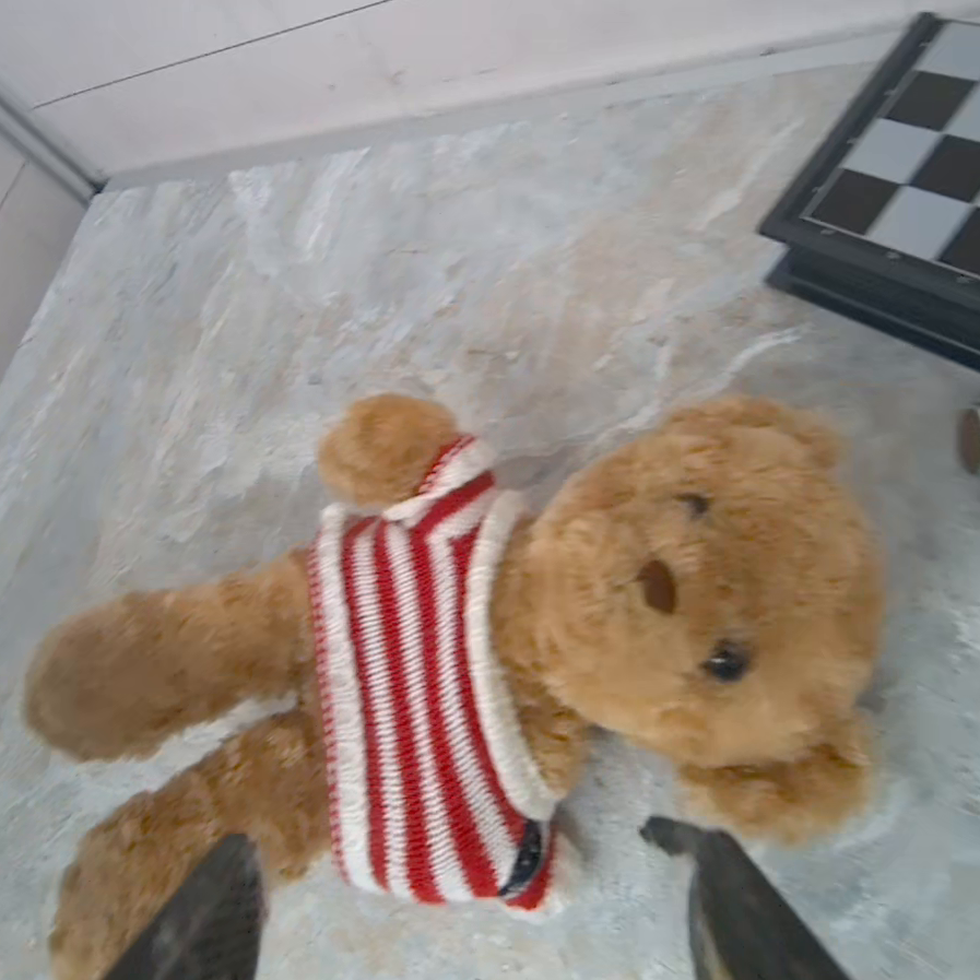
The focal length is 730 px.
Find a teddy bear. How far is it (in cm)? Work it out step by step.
Location: (464, 630)
Endpoints: (35, 731), (882, 577)
Span in pixels = sqrt((882 - 35)**2 + (731 - 577)**2) = 861 px
Actual span ~ 30.2 cm
Distance = focal length * actual span / span in pixels = 730 * 30.2 / 861 = 25.6 cm
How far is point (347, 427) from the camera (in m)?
0.294
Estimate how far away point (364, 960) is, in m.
0.318
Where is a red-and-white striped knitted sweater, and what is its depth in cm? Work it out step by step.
Location: (443, 803)
Endpoints: (320, 690), (501, 674)
Span in pixels = sqrt((501 - 320)**2 + (690 - 674)**2) = 182 px
Actual span ~ 7.0 cm
Distance = focal length * actual span / span in pixels = 730 * 7.0 / 182 = 28.1 cm
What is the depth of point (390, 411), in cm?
29.4
